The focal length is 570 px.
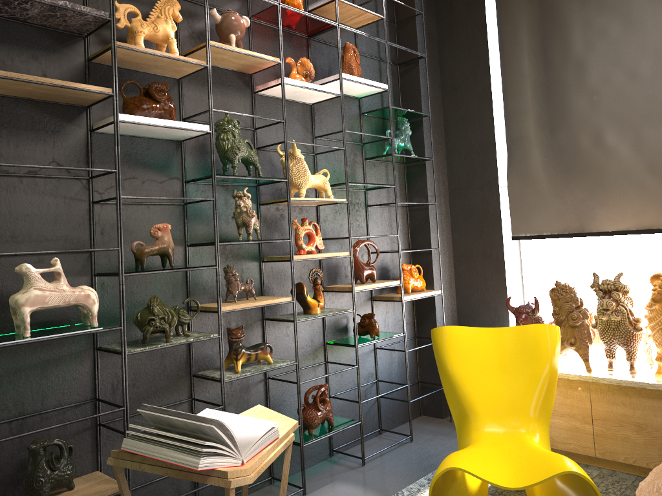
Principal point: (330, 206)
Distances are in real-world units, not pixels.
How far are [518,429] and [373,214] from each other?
72.4 inches

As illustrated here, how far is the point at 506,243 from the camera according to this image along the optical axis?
4.29 meters

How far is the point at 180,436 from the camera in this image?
2.05 m

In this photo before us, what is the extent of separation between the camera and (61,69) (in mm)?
2607

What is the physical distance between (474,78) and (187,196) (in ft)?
8.29

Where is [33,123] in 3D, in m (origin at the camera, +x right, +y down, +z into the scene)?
(-1.30, -0.36, 2.50)

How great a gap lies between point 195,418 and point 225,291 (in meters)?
1.11

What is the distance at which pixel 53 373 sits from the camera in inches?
97.3

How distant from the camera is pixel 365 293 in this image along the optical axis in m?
4.02

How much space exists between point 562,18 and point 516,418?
2.70 metres

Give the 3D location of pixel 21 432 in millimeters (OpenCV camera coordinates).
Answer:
(-1279, 932, 2358)

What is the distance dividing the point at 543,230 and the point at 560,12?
152 centimetres

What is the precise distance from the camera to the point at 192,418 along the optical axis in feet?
6.86

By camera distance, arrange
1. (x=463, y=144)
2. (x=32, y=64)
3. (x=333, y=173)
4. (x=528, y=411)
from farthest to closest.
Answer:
1. (x=463, y=144)
2. (x=333, y=173)
3. (x=528, y=411)
4. (x=32, y=64)

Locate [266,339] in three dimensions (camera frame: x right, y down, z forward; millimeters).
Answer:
(-374, 773, 3327)

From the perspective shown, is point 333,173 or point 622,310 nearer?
point 622,310

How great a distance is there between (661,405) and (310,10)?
122 inches

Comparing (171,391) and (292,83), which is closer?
(171,391)

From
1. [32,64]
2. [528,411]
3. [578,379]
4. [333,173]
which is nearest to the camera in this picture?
[32,64]

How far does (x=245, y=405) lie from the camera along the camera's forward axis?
3188 millimetres

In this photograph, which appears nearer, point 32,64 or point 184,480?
point 32,64

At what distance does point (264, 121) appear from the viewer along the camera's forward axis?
347 centimetres

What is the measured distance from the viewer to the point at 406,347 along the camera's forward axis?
12.7ft
